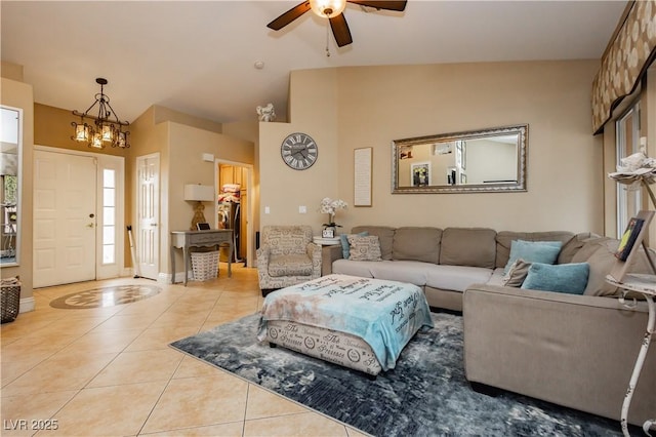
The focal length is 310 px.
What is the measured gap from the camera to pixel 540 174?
3.46m

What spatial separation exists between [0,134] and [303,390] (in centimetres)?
407

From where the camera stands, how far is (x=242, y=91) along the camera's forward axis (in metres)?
5.12

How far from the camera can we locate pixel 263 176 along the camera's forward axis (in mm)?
4652

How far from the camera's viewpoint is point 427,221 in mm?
4117

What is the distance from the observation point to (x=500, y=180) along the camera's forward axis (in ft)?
12.0

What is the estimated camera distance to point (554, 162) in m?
3.40

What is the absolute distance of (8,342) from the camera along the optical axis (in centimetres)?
256

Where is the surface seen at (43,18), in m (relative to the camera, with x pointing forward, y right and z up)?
(3.22, -3.00, 2.10)

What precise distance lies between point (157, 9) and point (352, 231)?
349 centimetres

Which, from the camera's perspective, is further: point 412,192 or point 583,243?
point 412,192

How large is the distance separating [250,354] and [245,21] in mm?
3651

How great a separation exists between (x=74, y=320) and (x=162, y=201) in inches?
88.1

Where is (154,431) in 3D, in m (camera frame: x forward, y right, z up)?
(1.50, -0.85, -1.04)

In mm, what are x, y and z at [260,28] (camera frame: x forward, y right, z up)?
(3768, -827, 2343)

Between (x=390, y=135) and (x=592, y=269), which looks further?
(x=390, y=135)

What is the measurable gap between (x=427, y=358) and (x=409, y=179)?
258cm

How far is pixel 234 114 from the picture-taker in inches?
232

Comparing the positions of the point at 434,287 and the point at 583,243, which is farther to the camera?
the point at 434,287

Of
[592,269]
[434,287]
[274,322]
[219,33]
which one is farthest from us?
[219,33]

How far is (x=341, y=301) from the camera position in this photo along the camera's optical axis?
7.09 ft

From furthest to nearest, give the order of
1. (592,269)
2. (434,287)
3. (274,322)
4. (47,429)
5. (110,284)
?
(110,284) → (434,287) → (274,322) → (592,269) → (47,429)

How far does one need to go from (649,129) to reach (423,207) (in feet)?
7.60
